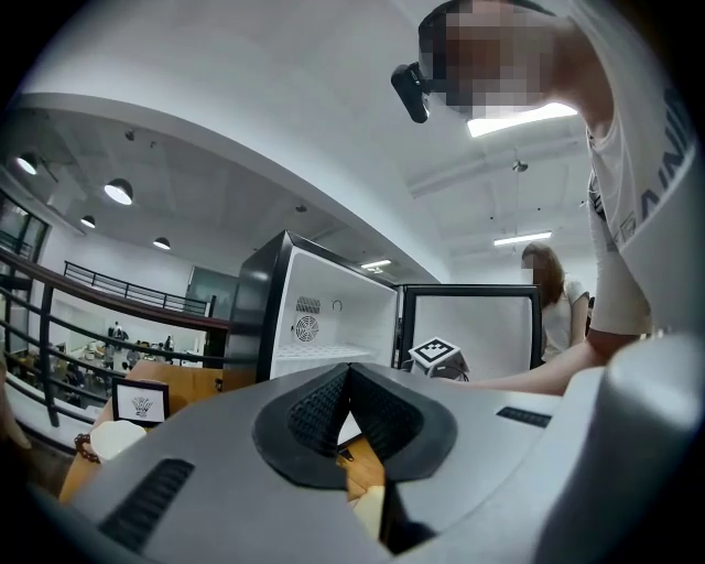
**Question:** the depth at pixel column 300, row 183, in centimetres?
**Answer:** 127 centimetres

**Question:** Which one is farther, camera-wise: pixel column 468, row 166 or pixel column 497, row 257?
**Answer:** Pixel column 497, row 257

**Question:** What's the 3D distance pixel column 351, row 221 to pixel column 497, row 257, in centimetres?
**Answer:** 435 centimetres

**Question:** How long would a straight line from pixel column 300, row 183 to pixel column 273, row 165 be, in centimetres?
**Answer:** 27 centimetres

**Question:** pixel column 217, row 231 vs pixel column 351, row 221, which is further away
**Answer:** Pixel column 217, row 231

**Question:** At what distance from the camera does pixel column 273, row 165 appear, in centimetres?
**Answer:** 108 centimetres

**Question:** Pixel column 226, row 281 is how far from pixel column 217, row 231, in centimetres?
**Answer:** 200 centimetres

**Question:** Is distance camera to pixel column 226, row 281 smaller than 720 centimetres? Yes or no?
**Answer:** Yes

